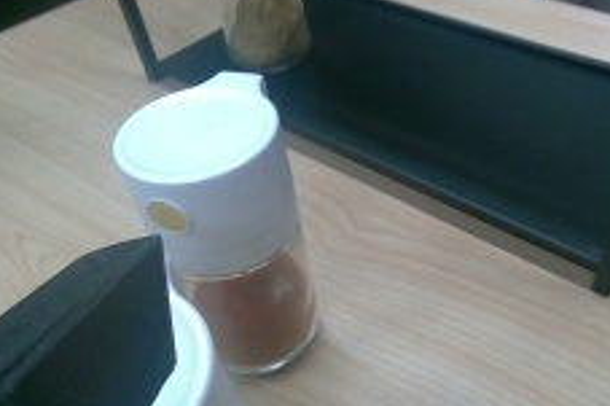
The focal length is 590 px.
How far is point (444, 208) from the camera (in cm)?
40.5
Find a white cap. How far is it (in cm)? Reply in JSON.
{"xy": [197, 143], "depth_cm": 23.1}
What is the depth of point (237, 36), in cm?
51.8
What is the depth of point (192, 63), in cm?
56.4
